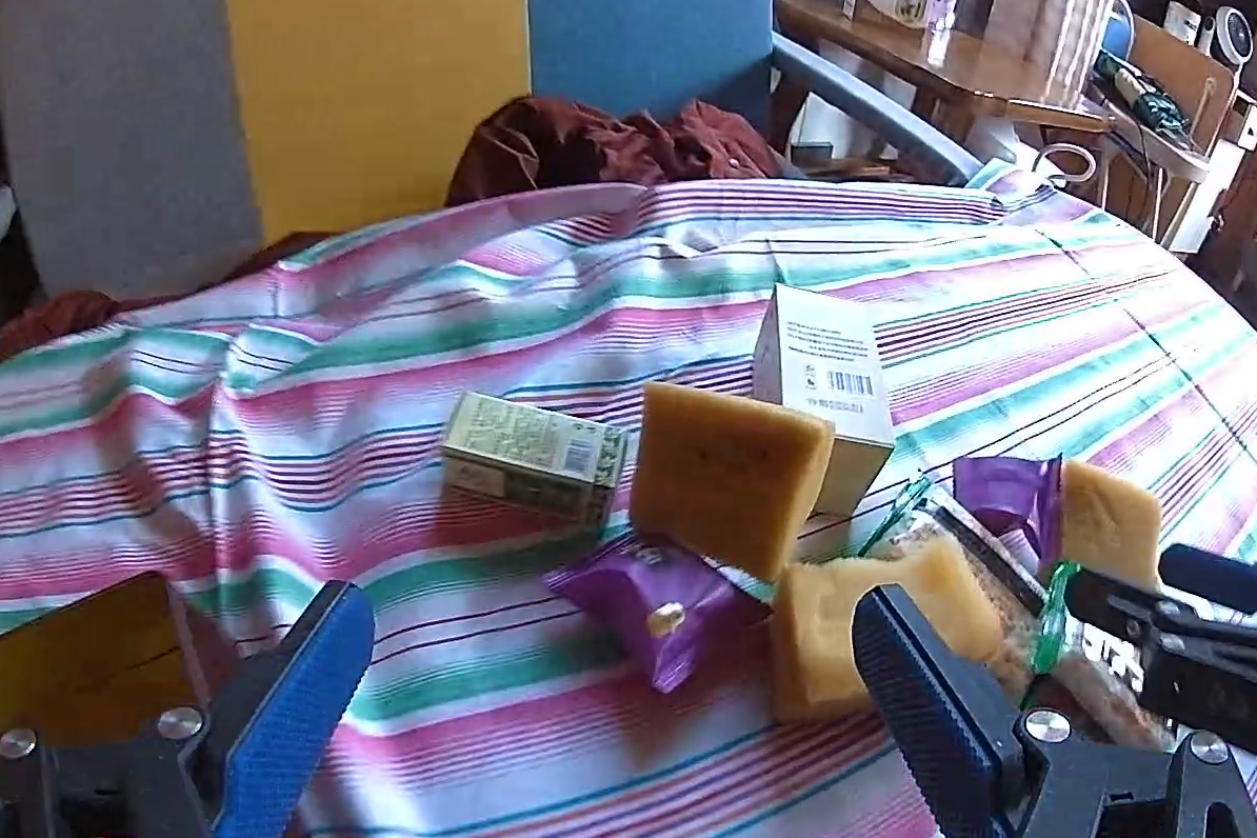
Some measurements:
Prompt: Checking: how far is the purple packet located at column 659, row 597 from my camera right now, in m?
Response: roughly 0.213 meters

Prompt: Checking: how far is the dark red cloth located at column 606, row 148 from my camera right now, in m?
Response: roughly 0.545 meters

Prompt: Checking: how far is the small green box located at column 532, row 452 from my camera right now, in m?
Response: roughly 0.250 meters

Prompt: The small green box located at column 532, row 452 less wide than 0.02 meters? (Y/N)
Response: N

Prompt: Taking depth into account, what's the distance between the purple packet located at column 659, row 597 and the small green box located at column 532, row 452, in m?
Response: roughly 0.076 meters

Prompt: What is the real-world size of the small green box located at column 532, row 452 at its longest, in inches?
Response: roughly 2.8 inches

